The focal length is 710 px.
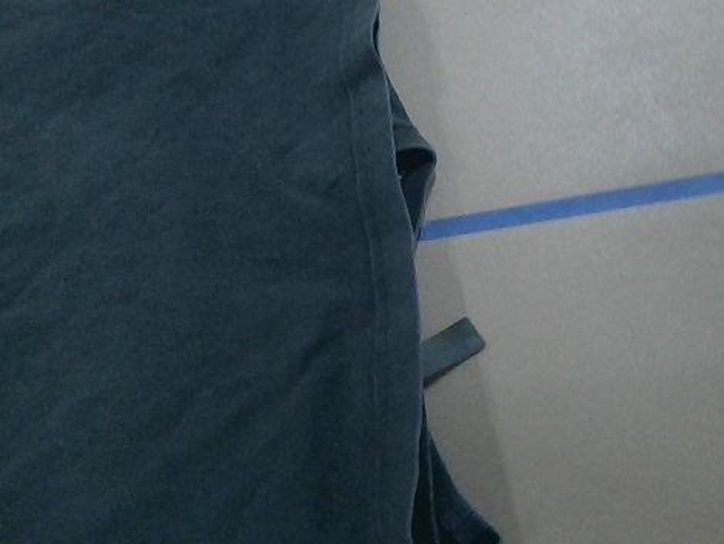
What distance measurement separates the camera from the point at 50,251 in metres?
0.375

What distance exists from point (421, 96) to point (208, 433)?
193 mm

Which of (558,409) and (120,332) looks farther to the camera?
(120,332)

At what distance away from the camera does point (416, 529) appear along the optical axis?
28.6cm

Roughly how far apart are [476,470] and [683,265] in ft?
0.411

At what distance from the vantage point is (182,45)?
15.89 inches

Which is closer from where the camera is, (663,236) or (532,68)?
(663,236)

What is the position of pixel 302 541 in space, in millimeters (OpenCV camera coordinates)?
(-24, 111, 298)

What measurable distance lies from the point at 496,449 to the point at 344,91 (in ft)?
0.630

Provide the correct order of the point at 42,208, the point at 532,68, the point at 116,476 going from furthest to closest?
the point at 42,208 → the point at 532,68 → the point at 116,476

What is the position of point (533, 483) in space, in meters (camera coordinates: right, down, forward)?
(0.070, 0.086, 0.288)

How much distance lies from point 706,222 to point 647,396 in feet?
0.270

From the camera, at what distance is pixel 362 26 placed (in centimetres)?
37.5

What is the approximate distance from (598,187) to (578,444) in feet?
0.382

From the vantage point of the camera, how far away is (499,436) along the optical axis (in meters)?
0.297

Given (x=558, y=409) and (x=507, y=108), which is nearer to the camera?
(x=558, y=409)

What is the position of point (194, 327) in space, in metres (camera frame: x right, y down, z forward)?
(-0.078, 0.026, 0.341)

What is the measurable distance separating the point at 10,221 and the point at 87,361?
9.6cm

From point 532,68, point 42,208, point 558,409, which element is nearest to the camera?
point 558,409

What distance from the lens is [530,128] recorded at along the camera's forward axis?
33.9 cm

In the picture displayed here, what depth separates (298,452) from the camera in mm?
310

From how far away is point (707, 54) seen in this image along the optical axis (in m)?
0.330

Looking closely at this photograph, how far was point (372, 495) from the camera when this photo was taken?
0.298 metres
